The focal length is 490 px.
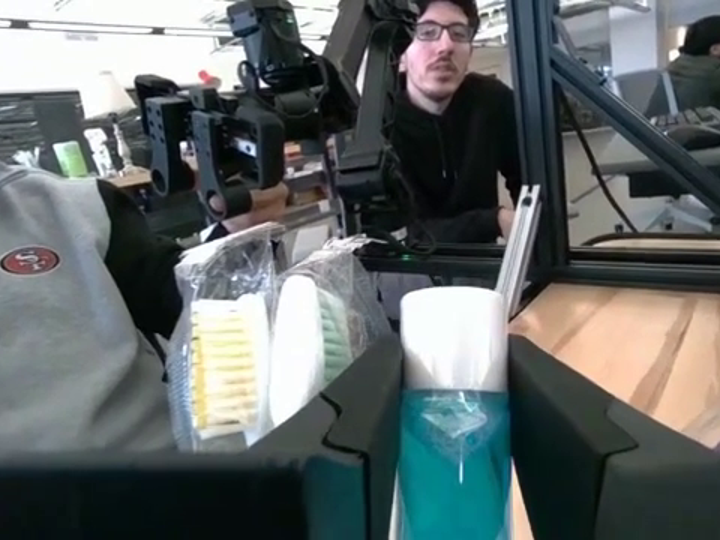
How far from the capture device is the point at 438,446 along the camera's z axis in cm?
8.5

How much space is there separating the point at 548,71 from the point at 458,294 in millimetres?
427

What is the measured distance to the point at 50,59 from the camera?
11.550ft

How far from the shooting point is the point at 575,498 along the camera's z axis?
65mm

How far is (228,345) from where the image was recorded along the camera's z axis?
0.104 m

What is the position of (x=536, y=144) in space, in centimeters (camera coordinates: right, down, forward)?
(17.7, -12.5, 47.2)

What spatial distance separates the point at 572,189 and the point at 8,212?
63.7 centimetres

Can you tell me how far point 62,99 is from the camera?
341.5cm

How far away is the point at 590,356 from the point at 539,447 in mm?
316

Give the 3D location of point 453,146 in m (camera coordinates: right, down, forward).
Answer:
(0.204, -0.267, 1.040)

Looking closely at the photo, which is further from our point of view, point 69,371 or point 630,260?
point 69,371

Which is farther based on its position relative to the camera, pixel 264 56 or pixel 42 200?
pixel 42 200

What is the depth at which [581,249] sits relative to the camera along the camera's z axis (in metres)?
0.526

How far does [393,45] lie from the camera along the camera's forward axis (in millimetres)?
667

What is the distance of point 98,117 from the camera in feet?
9.433

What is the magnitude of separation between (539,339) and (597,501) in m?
0.362

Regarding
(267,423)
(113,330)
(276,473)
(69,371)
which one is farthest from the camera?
(113,330)

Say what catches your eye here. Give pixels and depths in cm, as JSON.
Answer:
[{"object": "white-capped teal tube", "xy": [453, 405], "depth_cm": 8.7}]
